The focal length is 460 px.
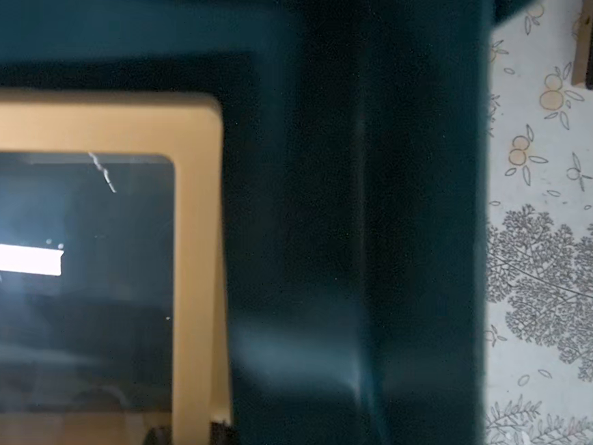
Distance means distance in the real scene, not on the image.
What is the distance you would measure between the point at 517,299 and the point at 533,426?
68 millimetres

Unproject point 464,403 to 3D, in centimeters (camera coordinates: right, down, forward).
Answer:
(2.6, 2.7, 8.4)

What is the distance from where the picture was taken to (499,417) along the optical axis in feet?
1.01

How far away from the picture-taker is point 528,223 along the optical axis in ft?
1.00

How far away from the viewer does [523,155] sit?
0.999 ft

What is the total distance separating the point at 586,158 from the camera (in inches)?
12.19

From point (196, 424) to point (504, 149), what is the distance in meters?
0.27

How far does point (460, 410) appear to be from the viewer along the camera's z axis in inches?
3.39

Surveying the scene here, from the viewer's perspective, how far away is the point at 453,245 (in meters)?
0.09

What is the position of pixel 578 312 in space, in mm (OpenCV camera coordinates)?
(155, 46, 311)

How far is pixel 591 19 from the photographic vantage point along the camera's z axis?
30.1cm

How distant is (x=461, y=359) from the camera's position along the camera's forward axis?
0.08m

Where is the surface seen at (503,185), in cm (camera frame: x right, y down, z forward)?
(11.6, -2.2, 30.3)

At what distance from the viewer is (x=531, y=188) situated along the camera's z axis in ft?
1.00
